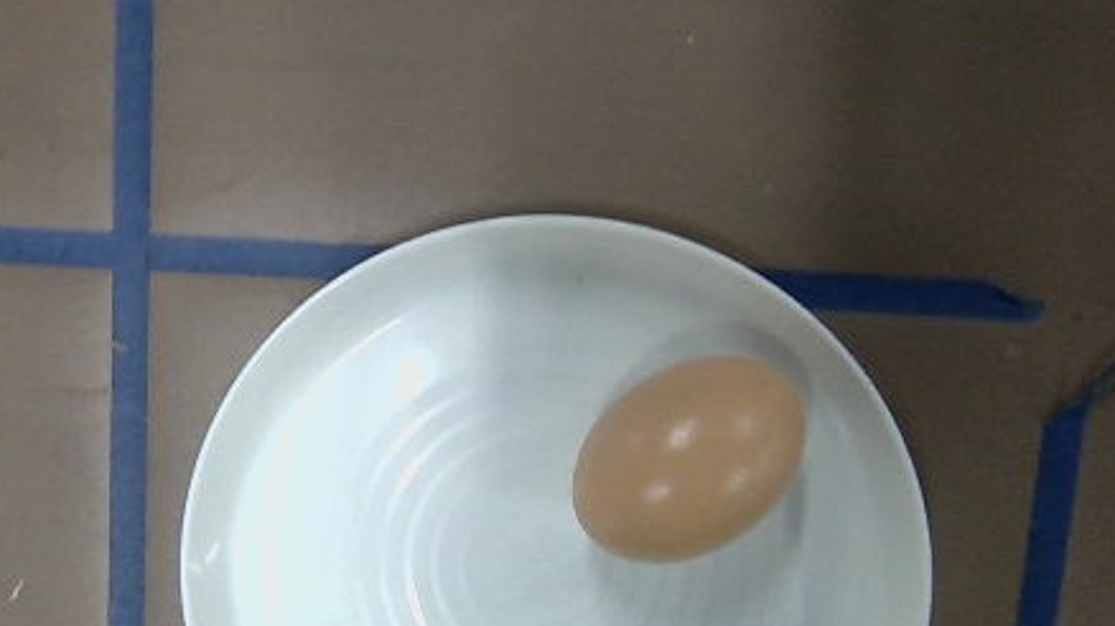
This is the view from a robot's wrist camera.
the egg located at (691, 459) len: 62 mm
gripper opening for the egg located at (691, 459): 44 mm
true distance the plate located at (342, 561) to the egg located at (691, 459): 93 mm
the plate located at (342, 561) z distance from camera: 303 mm
